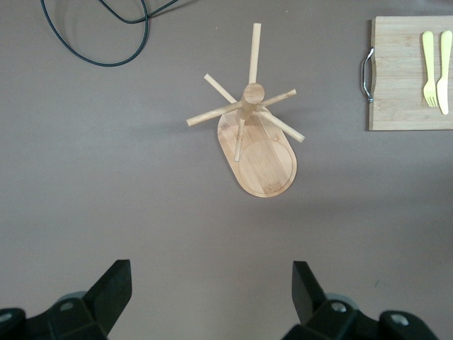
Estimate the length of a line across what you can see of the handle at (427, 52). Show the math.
Actual size ≈ 9.7 cm
Endpoints: (427, 31), (427, 78)
Apparent size = 78 − 31 = 47 px
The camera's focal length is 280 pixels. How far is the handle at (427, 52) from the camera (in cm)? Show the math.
Depth = focal length × actual size ÷ apparent size = 280 × 9.7 ÷ 47 = 57.8 cm
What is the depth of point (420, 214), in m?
0.632
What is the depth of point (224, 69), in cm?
59.4
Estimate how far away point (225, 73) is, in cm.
59.5
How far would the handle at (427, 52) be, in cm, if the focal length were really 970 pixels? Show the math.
Depth = focal length × actual size ÷ apparent size = 970 × 9.7 ÷ 47 = 200.2 cm
